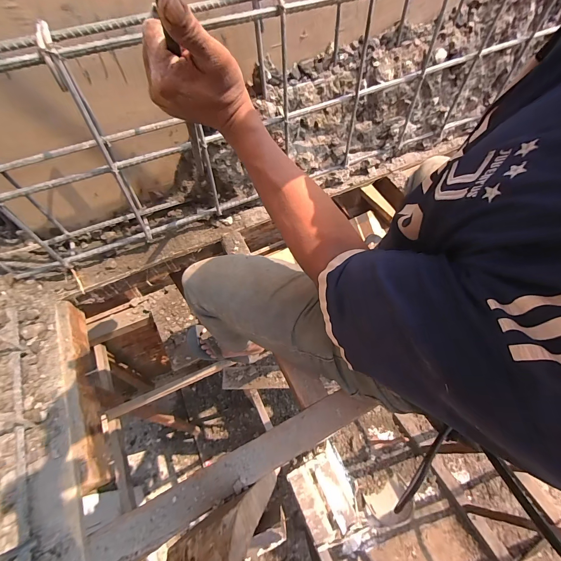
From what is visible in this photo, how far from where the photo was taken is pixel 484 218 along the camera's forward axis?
0.509ft

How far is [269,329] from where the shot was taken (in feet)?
1.48

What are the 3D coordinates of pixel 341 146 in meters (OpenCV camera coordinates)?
(0.143, -0.311, 0.669)

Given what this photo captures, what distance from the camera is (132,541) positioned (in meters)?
0.38

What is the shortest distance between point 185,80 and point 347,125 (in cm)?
51.0

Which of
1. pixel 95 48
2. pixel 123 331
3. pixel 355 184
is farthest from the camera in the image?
pixel 123 331

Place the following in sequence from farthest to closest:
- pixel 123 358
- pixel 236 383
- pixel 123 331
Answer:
pixel 123 358 → pixel 123 331 → pixel 236 383

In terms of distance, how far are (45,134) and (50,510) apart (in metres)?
0.57

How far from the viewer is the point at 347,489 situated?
1.95m

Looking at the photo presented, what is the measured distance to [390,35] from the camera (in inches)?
23.97

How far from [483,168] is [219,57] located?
0.753ft

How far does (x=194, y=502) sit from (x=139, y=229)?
1.747ft

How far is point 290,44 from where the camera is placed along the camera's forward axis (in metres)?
0.57

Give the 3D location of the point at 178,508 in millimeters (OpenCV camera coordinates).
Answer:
(-142, 315, 398)

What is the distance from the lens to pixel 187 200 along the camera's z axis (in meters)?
0.66

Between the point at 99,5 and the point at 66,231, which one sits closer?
the point at 99,5

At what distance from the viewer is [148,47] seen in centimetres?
25.1

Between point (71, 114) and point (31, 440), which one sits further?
point (71, 114)

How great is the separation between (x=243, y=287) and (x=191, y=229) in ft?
0.85

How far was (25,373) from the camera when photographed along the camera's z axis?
1.576ft

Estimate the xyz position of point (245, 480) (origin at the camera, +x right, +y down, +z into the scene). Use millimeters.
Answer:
(-51, 291, 418)

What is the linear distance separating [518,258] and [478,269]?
1.9 centimetres

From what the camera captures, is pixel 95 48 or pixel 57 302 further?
pixel 57 302
